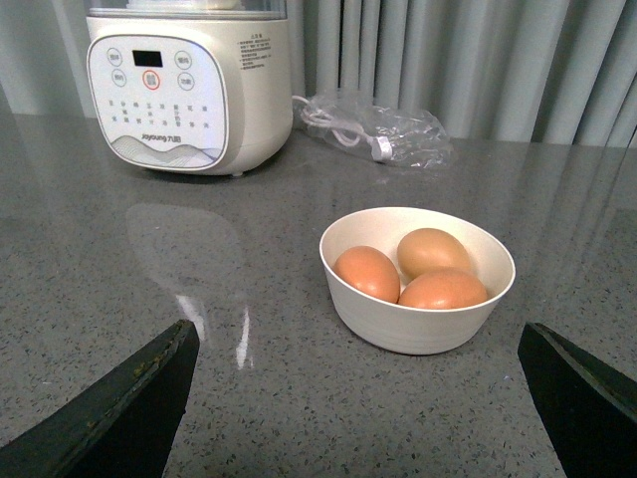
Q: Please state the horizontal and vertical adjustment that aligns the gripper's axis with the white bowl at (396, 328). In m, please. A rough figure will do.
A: Right by 0.03 meters; down by 0.08 meters.
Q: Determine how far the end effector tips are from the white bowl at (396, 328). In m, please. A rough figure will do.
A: 0.12 meters.
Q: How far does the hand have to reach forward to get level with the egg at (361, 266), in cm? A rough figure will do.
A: 13 centimeters.
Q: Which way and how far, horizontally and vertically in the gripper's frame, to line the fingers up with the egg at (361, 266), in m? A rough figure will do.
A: Right by 0.02 meters; down by 0.06 meters.
